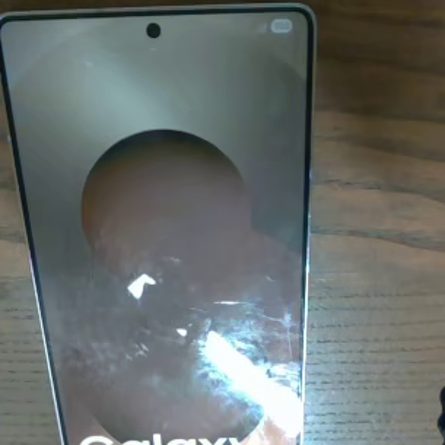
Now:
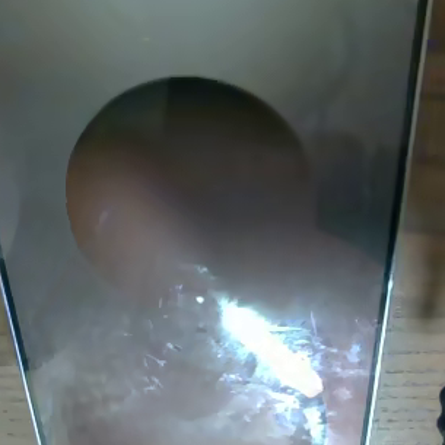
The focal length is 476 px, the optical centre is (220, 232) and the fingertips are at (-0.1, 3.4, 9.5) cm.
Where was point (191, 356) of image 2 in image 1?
[169, 327]
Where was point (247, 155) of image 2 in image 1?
[204, 180]
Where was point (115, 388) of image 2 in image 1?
[114, 353]
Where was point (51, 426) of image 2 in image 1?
[64, 386]
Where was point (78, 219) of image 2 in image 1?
[89, 228]
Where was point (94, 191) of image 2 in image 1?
[100, 208]
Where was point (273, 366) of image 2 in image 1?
[229, 333]
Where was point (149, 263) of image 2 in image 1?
[139, 258]
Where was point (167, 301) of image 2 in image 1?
[151, 286]
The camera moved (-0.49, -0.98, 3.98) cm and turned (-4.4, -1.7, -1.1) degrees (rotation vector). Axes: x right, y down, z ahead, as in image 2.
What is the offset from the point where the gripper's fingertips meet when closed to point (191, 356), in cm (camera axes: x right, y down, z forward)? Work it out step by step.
In image 1: (169, 327)
Lens distortion: small
With the camera's turn undone = (169, 327) rotated by (4.4, 1.7, 1.1) degrees = (182, 288)
Disparity in y = 288 - 356 = -68 px
Pixels from centre = 288 - 232 = 56 px
Depth = (focal length * move down - pixels from centre * move ahead) / disparity = (476 * (-0.98) - 56 * 3.98) / (-68) = (-466.48 - 222.88) / (-68) = -689.36 / (-68) = 10.1 cm
Right of the camera = (x - centre x) * depth / focal length = (191 - 220) * 10.1 / 476 = -0.6 cm
Down from the camera = (y - centre y) * depth / focal length = (356 - 232) * 10.1 / 476 = 2.6 cm
From the fingertips = (right, down, depth) - fingertips = (-0.6, 2.6, 10.1) - (-0.1, 3.4, 9.5) = (-0.5, -0.8, 0.6) cm
Between the fingers? maybe
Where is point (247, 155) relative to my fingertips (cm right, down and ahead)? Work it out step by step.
In image 1: (204, 180)
Lens distortion: small
With the camera's turn undone = (204, 180) rotated by (4.4, 1.7, 1.1) degrees = (219, 142)
Disparity in x = 219 - 247 = -28 px
Pixels from centre = 219 - 220 = -1 px
Depth = (focal length * move right - pixels from centre * move ahead) / disparity = (476 * (-0.49) - (-1) * 3.98) / (-28) = (-233.24 - (-3.98)) / (-28) = -229.26 / (-28) = 8.2 cm
Right of the camera = (x - centre x) * depth / focal length = (247 - 220) * 8.2 / 476 = 0.5 cm
Down from the camera = (y - centre y) * depth / focal length = (155 - 232) * 8.2 / 476 = -1.3 cm
From the fingertips = (right, down, depth) - fingertips = (0.5, -1.3, 8.2) - (-0.1, 3.4, 9.5) = (0.6, -4.7, -1.3) cm
Between the fingers? no
